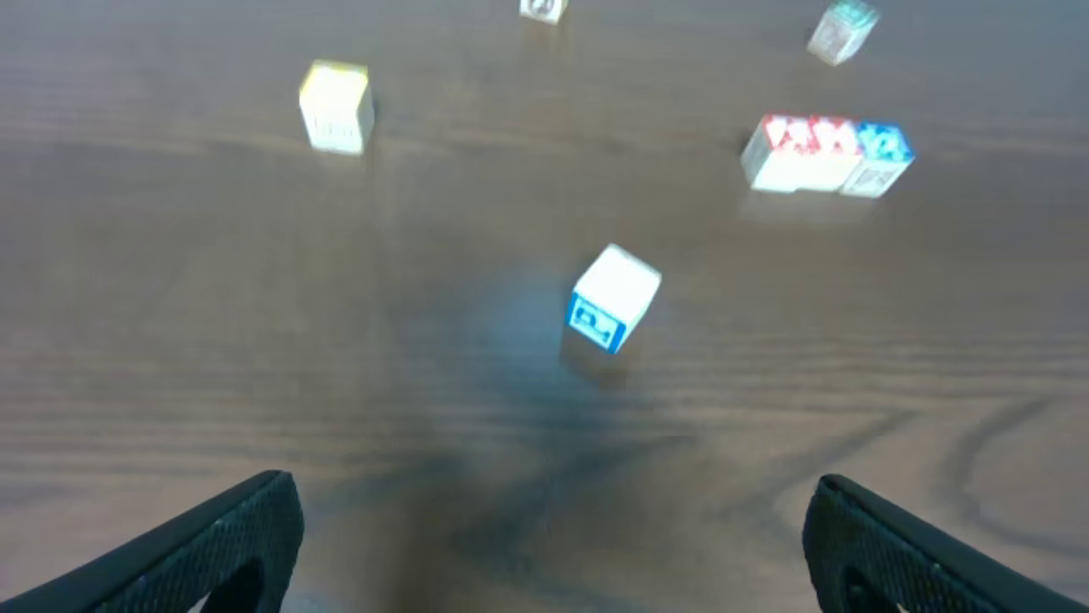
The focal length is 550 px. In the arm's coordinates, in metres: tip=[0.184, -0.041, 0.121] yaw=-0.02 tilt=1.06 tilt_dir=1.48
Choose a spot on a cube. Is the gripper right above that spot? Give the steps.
Cube: pixel (618, 283)
Spot straight below the gripper: (497, 597)
Offset right in the image ≈ 0.045 m
Offset up in the image ≈ 0.125 m
Image right, in the arm's axes = (cos(yaw), sin(yaw)) = (cos(-0.02), sin(-0.02)) = (1.000, -0.020)
Image up, in the arm's axes = (-sin(yaw), cos(yaw)) = (0.020, 1.000)
Move = offset right · image right + offset up · image up = 0.045 · (1.000, -0.020) + 0.125 · (0.020, 1.000) = (0.048, 0.124) m
Goal = tip + move = (0.184, -0.041) + (0.048, 0.124) = (0.232, 0.083) m
Distance to move = √(0.048² + 0.124²) = 0.133 m
Lined up (within 0.02 m)? 0.133 ≥ 0.02, so no
